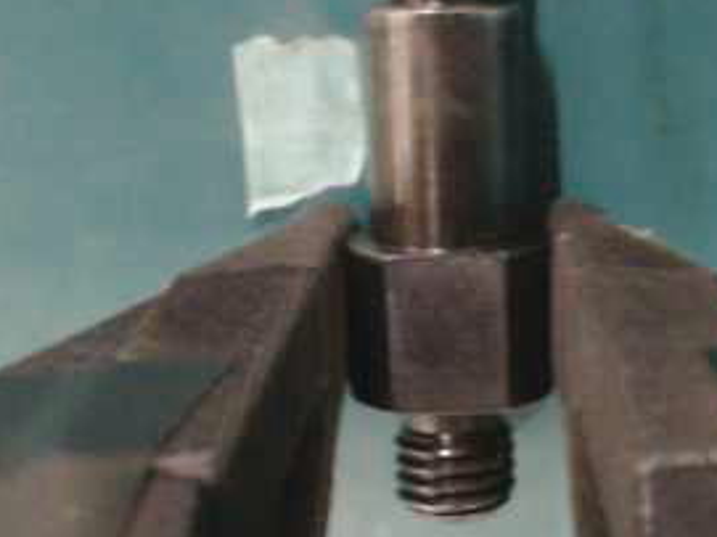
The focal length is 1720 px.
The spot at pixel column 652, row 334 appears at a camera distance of 110 mm.
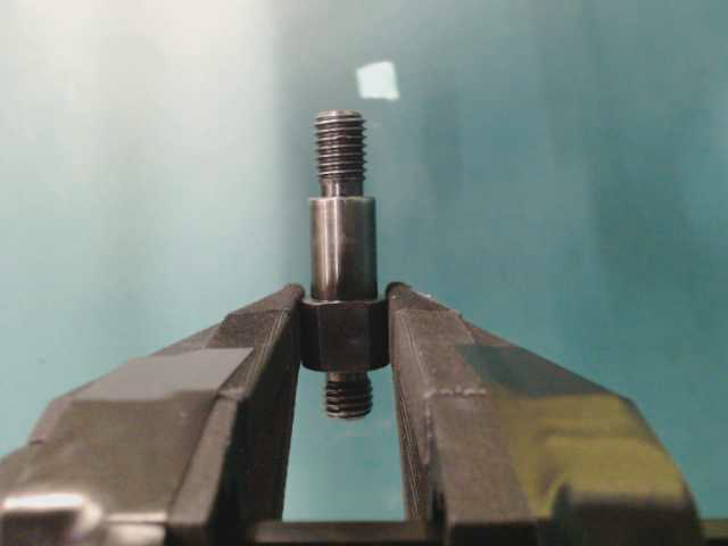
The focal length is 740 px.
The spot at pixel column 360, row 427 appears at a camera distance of 211 mm.
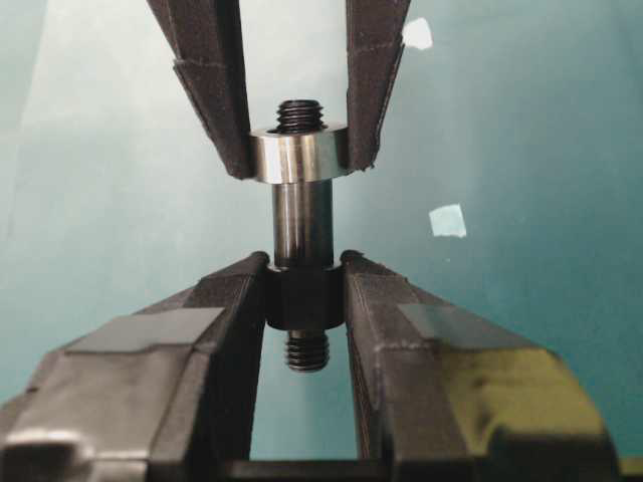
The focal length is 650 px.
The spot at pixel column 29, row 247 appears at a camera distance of 261 mm.
